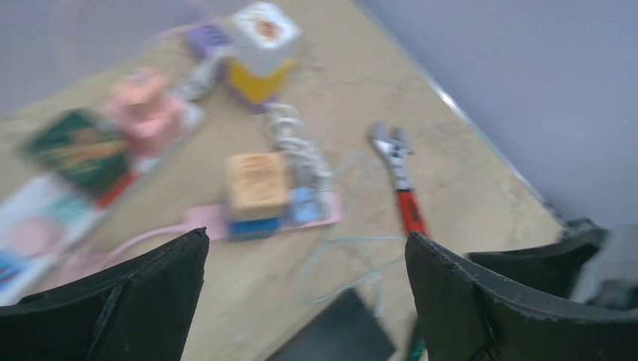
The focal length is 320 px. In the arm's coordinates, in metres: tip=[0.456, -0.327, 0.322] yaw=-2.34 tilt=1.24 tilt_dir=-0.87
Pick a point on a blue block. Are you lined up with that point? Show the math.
Blue block: pixel (304, 210)
Where the gripper would land, going straight down: (248, 285)
Error right in the image ≈ 0.053 m
Error up in the image ≈ 0.085 m
Image right, in the arm's axes = (cos(yaw), sin(yaw)) = (cos(-2.34), sin(-2.34)) = (-0.696, -0.718)
Image up, in the arm's axes = (-sin(yaw), cos(yaw)) = (0.718, -0.696)
Move = error right * image right + error up * image up = 0.053 * (-0.696, -0.718) + 0.085 * (0.718, -0.696) = (0.024, -0.097) m
New position = tip + move = (0.456, -0.327) + (0.024, -0.097) = (0.480, -0.424) m
Distance to move = sqrt(0.024^2 + (-0.097)^2) = 0.100 m
Lined up (within 0.02 m)? 0.100 >= 0.02, so no
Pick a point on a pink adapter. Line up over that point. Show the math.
Pink adapter: pixel (142, 109)
Where the gripper would land, going straight down: (248, 285)
Error right in the image ≈ -0.131 m
Error up in the image ≈ 0.158 m
Image right, in the arm's axes = (cos(yaw), sin(yaw)) = (cos(-2.34), sin(-2.34)) = (-0.696, -0.718)
Image up, in the arm's axes = (-sin(yaw), cos(yaw)) = (0.718, -0.696)
Move = error right * image right + error up * image up = -0.131 * (-0.696, -0.718) + 0.158 * (0.718, -0.696) = (0.205, -0.016) m
New position = tip + move = (0.456, -0.327) + (0.205, -0.016) = (0.661, -0.343) m
Distance to move = sqrt(0.205^2 + (-0.016)^2) = 0.206 m
Lined up before moving (within 0.02 m)? 0.206 >= 0.02, so no
